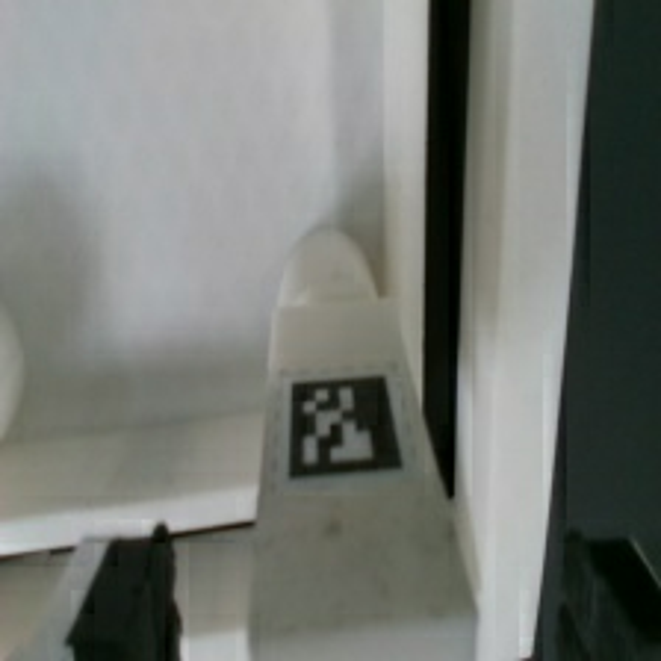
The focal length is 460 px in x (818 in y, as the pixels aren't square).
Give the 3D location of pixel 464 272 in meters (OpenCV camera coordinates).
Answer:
(0.042, -0.010, 0.152)

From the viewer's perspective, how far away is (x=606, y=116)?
0.15 m

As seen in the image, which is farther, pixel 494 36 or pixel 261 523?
pixel 494 36

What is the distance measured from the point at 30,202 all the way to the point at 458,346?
0.453 feet

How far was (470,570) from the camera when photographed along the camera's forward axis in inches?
6.42

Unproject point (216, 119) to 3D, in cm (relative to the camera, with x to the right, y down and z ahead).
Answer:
(-3.5, -3.4, 13.8)

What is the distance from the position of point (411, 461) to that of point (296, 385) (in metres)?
0.03

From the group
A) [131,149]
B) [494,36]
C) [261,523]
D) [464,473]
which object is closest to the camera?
[261,523]

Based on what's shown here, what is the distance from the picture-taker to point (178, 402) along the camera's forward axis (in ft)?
0.52

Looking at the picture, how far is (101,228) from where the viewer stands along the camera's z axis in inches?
5.62

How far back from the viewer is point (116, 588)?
0.235ft

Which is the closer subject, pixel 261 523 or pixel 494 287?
pixel 261 523

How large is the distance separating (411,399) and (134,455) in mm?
99

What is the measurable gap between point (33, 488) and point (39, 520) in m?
0.01

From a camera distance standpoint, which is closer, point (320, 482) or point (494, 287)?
point (320, 482)

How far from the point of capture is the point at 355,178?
0.15m

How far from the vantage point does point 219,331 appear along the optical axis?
6.04 inches

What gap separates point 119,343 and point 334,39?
0.286ft

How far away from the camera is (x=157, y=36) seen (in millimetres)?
132

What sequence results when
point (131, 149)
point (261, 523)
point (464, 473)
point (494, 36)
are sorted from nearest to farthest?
point (261, 523) → point (494, 36) → point (131, 149) → point (464, 473)

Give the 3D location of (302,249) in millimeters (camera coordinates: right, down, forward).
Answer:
(-10, -13, 146)

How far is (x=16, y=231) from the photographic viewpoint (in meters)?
0.14

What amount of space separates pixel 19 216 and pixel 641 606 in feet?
0.54
